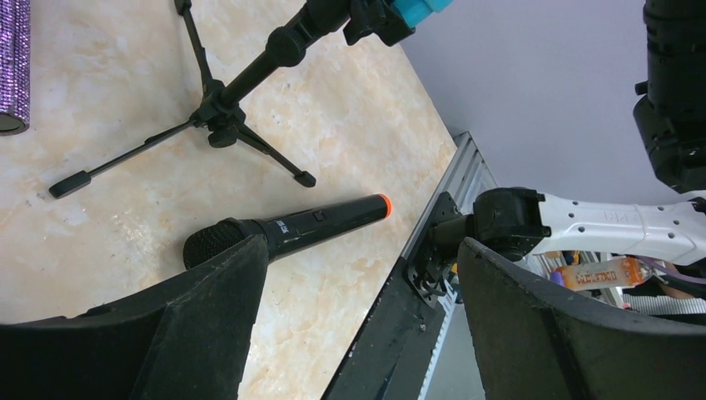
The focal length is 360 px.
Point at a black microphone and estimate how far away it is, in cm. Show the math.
Location: (295, 231)
Endpoints: (284, 216), (291, 254)
Apparent size = √((291 - 284)² + (254 - 216)²) = 39 px
Real size ≈ 3.3 cm
Distance from the camera = focal length · real size / apparent size = 360 · 3.3 / 39 = 30.5 cm
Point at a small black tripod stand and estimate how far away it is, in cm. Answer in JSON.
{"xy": [322, 16], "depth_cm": 20.0}
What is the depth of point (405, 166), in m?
0.544
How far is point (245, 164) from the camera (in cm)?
33.6
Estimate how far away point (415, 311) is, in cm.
46.0
